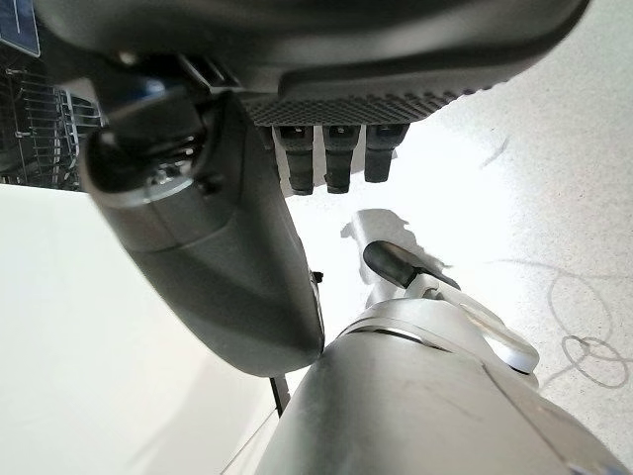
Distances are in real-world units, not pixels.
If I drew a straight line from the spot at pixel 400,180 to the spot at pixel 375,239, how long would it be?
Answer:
139 mm
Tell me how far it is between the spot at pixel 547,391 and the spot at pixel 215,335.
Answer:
737 mm
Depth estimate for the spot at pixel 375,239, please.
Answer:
654 mm
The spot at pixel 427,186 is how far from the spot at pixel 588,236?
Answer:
301 mm
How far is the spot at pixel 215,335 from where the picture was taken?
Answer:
70 mm
